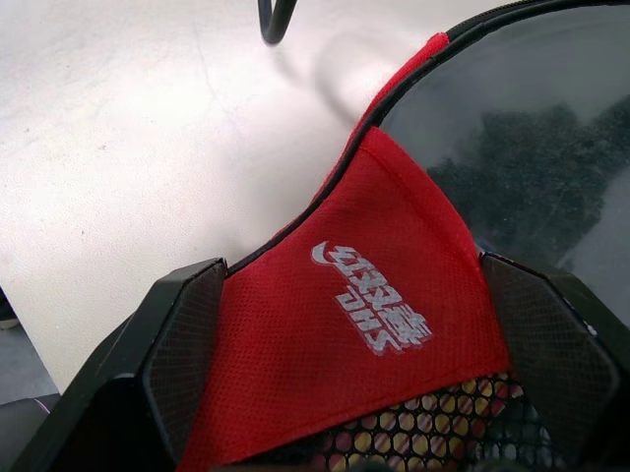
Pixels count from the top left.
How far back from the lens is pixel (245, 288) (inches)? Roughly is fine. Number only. 4
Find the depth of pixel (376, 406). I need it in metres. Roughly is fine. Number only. 0.08
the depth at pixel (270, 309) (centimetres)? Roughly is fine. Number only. 9
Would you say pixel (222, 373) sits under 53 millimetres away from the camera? No
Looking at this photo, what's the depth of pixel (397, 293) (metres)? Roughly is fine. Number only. 0.10
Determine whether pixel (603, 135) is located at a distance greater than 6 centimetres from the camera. Yes
